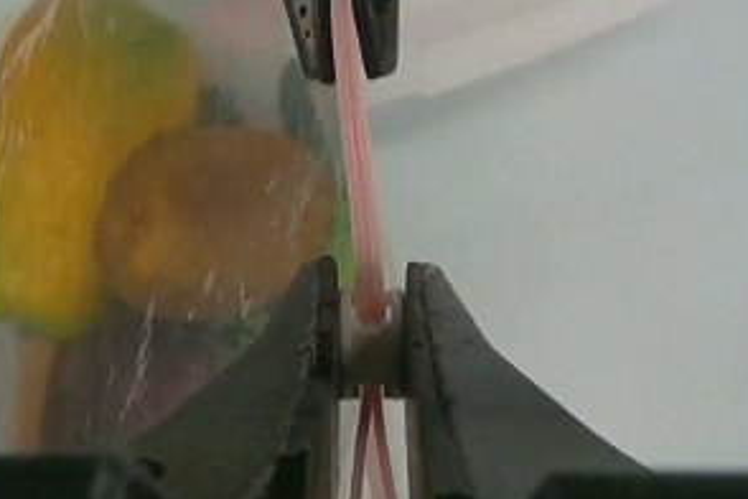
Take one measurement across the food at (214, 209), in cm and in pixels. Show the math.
Physical span ≈ 5.9 cm
Endpoints: (214, 126), (214, 319)
Apparent span = 319 - 126 = 193 px
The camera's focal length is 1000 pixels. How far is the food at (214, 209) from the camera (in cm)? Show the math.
Depth = focal length · physical span / apparent span = 1000 · 5.9 / 193 = 30.6 cm
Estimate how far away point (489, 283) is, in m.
0.497
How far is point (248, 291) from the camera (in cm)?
30.1
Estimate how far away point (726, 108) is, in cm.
58.9
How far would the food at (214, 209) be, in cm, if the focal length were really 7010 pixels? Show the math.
Depth = focal length · physical span / apparent span = 7010 · 5.9 / 193 = 214.3 cm
